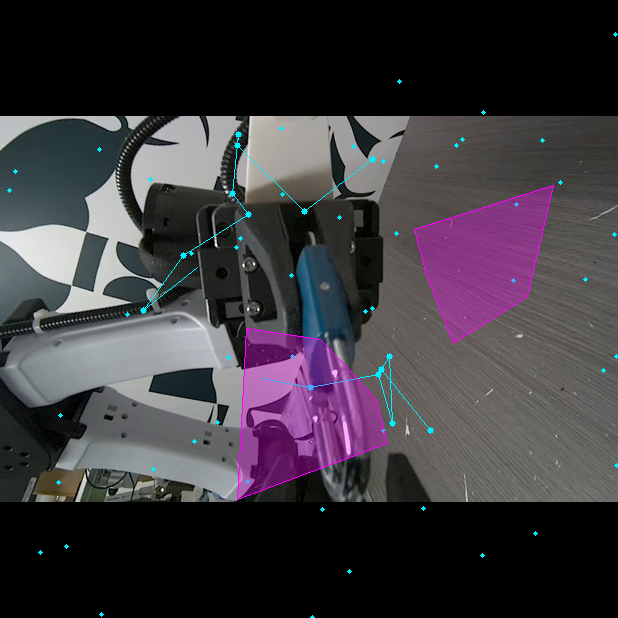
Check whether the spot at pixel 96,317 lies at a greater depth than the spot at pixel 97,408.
no
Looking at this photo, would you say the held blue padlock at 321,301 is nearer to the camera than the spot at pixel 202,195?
yes
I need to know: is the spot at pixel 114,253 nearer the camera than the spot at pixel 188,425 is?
no
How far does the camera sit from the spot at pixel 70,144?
From the viewpoint of this photo, the spot at pixel 70,144 is 58.7 cm away.
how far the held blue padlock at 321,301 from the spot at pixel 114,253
A string stretched from the held blue padlock at 321,301 to the spot at pixel 114,253 would measure 65.8 cm.
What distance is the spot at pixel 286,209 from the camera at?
The camera is separated from the spot at pixel 286,209 by 17.6 cm.
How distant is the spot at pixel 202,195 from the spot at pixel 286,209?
Going straight from the spot at pixel 286,209 to the spot at pixel 202,195 covers 10.5 cm.
